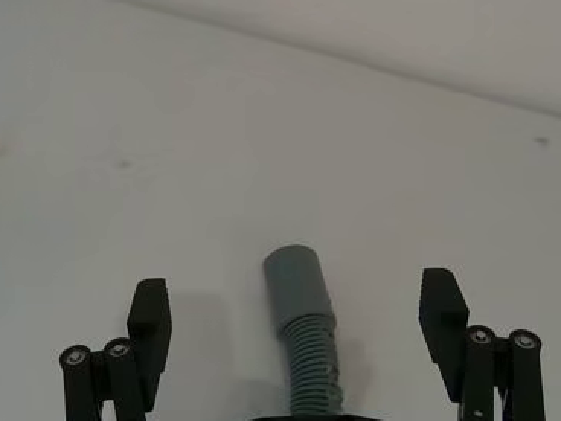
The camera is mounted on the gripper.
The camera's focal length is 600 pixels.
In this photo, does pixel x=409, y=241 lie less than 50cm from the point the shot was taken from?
Yep

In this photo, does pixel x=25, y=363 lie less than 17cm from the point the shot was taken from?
Nope

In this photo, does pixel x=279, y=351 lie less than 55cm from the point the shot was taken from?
Yep

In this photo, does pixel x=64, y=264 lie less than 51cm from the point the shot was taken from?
Yep

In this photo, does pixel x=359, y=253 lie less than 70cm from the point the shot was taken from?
Yep

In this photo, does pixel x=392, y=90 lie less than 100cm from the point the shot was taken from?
Yep

